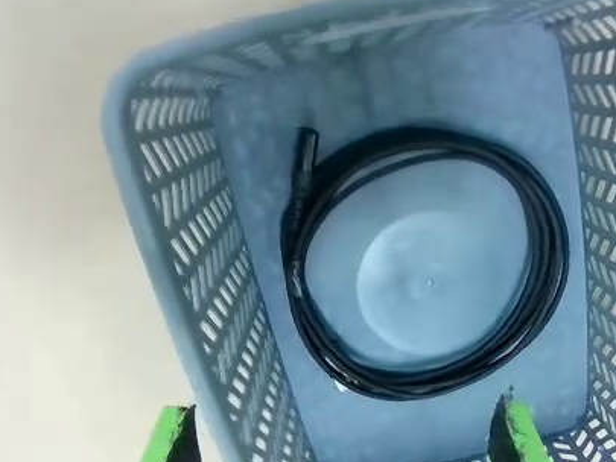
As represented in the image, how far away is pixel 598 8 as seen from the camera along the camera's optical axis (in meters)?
0.22

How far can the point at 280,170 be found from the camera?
0.31 meters

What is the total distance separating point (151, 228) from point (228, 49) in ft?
0.23

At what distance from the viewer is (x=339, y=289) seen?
328 mm

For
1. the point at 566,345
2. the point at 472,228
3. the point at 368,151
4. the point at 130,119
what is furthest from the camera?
the point at 566,345

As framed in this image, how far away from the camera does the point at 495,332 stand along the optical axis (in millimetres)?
334

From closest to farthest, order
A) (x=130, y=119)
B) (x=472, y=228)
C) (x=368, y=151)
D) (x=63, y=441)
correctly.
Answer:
(x=130, y=119), (x=368, y=151), (x=472, y=228), (x=63, y=441)

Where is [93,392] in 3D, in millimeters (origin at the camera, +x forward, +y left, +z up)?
(360, 154, -112)

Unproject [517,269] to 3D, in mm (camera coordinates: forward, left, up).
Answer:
(322, -129, -23)

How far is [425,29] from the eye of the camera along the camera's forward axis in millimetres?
256

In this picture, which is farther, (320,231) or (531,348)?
(531,348)

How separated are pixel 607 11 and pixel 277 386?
26.9 centimetres

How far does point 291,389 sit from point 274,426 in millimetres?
62

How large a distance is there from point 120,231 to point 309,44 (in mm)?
171

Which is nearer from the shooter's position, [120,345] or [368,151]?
[368,151]

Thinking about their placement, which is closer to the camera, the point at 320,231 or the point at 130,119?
the point at 130,119

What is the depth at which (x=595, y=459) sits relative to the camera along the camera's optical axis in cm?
31.7

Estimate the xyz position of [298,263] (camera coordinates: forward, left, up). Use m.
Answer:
(0.310, 0.005, -0.018)

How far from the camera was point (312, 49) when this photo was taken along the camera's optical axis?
9.52 inches

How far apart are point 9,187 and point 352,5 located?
257mm

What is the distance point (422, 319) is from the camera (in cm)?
33.3

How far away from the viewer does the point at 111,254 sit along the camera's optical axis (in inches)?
12.99

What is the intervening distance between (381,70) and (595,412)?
0.893 ft
